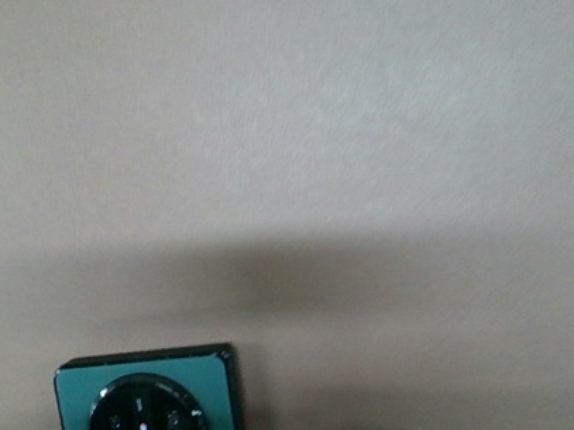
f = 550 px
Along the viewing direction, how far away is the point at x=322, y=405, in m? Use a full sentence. From the look of it, the point at x=322, y=405 is 0.207 metres from the camera.
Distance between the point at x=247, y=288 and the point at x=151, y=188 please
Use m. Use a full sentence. The point at x=247, y=288 and the point at x=151, y=188 sit about 0.053 metres from each other.
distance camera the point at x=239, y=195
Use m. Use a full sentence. Looking through the camera, the point at x=239, y=195 is about 0.204 metres away.
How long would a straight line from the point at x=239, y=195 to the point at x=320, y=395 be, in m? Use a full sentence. The Euclidean distance from the point at x=239, y=195 to the point at x=320, y=395 measures 0.083 metres.
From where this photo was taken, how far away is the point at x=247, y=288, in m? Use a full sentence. The estimated depth of the point at x=247, y=288 from the camera is 0.206 metres.
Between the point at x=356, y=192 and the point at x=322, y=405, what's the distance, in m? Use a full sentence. distance from the point at x=356, y=192 to the point at x=322, y=405 is roughly 0.082 metres
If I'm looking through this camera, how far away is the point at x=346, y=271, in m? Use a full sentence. The point at x=346, y=271 has a depth from the camera of 0.204 metres.
